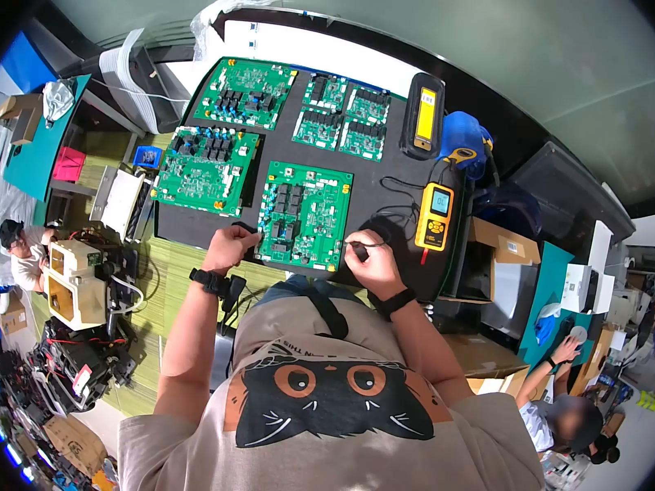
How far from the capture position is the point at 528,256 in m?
0.686

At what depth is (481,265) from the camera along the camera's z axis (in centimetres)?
91.1

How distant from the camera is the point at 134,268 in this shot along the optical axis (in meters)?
1.175

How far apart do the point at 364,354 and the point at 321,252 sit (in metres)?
0.246

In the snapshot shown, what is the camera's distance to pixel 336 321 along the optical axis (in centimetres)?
36.0

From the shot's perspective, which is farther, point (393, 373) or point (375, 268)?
point (375, 268)

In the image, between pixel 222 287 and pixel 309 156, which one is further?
pixel 309 156

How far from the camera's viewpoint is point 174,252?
126.5cm

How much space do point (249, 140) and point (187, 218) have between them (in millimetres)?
210

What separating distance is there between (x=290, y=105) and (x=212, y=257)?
361 millimetres

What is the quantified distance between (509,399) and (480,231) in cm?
49.9

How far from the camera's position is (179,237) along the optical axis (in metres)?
0.472

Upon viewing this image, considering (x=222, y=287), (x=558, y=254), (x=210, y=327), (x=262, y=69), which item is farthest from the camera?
(x=558, y=254)

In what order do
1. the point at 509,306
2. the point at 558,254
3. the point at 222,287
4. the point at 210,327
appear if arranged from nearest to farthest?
1. the point at 210,327
2. the point at 222,287
3. the point at 558,254
4. the point at 509,306

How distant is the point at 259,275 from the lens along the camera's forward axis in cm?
134.0

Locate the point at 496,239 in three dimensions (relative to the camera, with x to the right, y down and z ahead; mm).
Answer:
(501, -18, 626)

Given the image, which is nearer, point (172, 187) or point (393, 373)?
point (393, 373)

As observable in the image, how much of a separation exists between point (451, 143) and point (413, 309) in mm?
358

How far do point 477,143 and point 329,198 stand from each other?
35.0 cm

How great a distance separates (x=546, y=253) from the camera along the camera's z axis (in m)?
0.704

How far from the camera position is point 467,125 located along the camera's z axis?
439 millimetres

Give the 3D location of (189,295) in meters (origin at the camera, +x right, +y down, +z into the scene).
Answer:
(-0.222, 0.079, 0.354)

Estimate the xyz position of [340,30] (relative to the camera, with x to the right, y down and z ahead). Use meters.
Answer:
(0.032, -0.713, 0.603)
